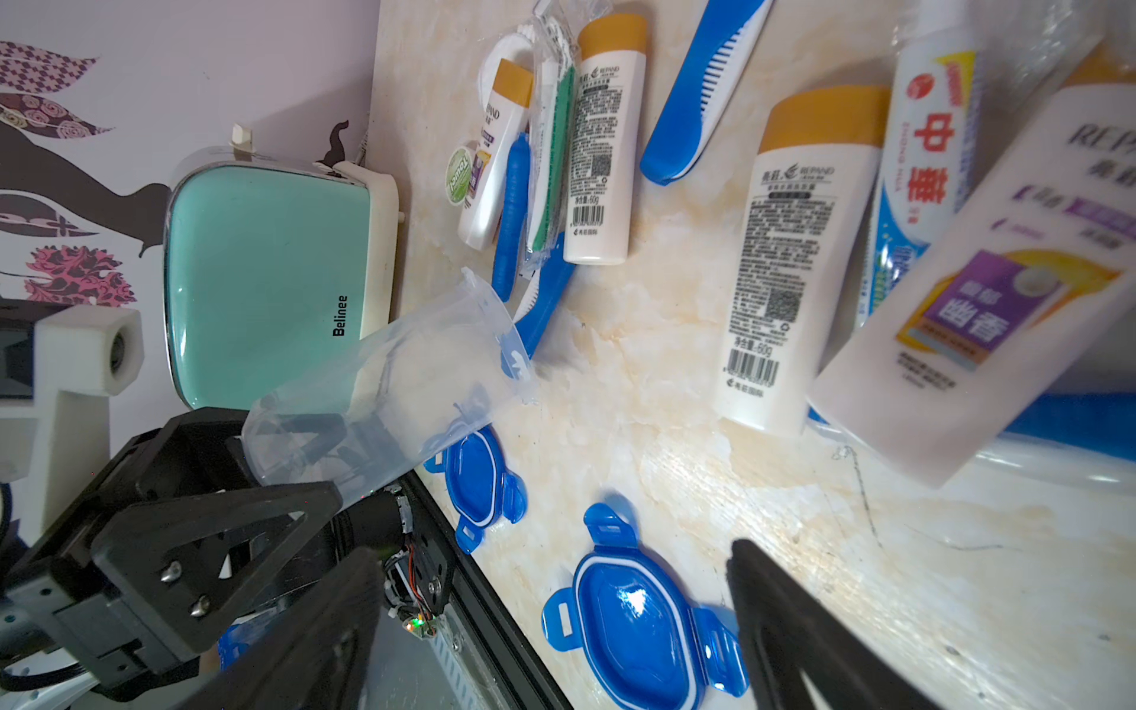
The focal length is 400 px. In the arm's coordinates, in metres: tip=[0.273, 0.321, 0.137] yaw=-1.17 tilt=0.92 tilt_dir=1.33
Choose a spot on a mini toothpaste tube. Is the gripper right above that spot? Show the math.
Mini toothpaste tube: pixel (936, 90)
Where the gripper would land: (757, 470)
Offset right in the picture ≈ 0.063 m
Offset up in the picture ≈ 0.121 m
Picture right, in the arm's axes = (cos(yaw), sin(yaw)) = (cos(-1.17), sin(-1.17)) = (0.390, -0.921)
Picture up, in the arm's axes = (-sin(yaw), cos(yaw)) = (0.921, 0.390)
Move = offset right × picture right + offset up × picture up = 0.063 × (0.390, -0.921) + 0.121 × (0.921, 0.390) = (0.136, -0.011) m
Target = tip + move = (0.273, 0.321) + (0.136, -0.011) = (0.409, 0.310) m
Distance to move = √(0.136² + (-0.011)²) = 0.136 m
Lined up (within 0.02 m)? 0.136 ≥ 0.02, so no
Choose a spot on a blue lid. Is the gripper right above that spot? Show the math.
Blue lid: pixel (660, 649)
Where the gripper would land: (757, 470)
Offset right in the picture ≈ -0.053 m
Offset up in the picture ≈ -0.101 m
Picture right, in the arm's axes = (cos(yaw), sin(yaw)) = (cos(-1.17), sin(-1.17)) = (0.390, -0.921)
Picture up, in the arm's axes = (-sin(yaw), cos(yaw)) = (0.921, 0.390)
Move = offset right × picture right + offset up × picture up = -0.053 × (0.390, -0.921) + (-0.101) × (0.921, 0.390) = (-0.114, 0.009) m
Target = tip + move = (0.273, 0.321) + (-0.114, 0.009) = (0.159, 0.330) m
Distance to move = √((-0.114)² + 0.009²) = 0.114 m
Lined up (within 0.02 m)? 0.114 ≥ 0.02, so no
